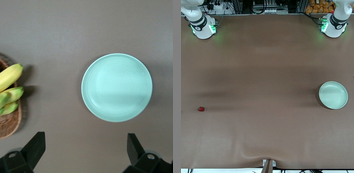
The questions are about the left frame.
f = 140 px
Query: Calculate the distance from the pale green plate located at (116, 87) to the point at (166, 77).
Result: Around 0.145m.
Query: Please report the distance between the lens and the point at (72, 5).
Result: Roughly 0.377m from the viewpoint.
Query: How far apart are the point at (85, 84) and the wicker basket located at (0, 126) in real space, point to point?
Result: Straight line: 0.320m.
Query: Please tell me the depth of the pale green plate located at (116, 87) as seen from the camera.
Result: Depth: 0.411m.
Query: Figure out whether the point at (85, 84) or the wicker basket located at (0, 126) is nearer the camera.
Result: Pretty sure it's the point at (85, 84).
